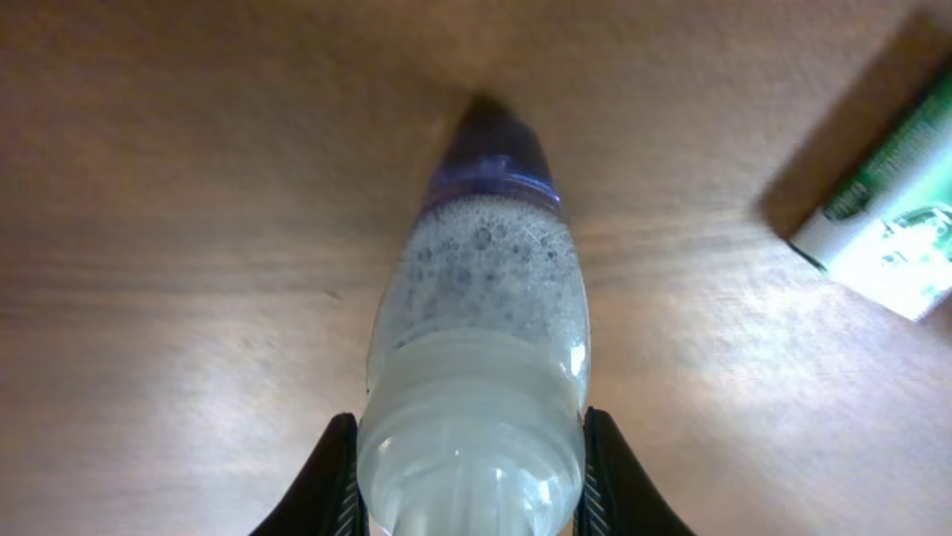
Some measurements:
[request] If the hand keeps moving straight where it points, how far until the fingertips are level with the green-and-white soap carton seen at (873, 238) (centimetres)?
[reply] 9.0
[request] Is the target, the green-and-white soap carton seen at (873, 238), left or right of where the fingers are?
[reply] right
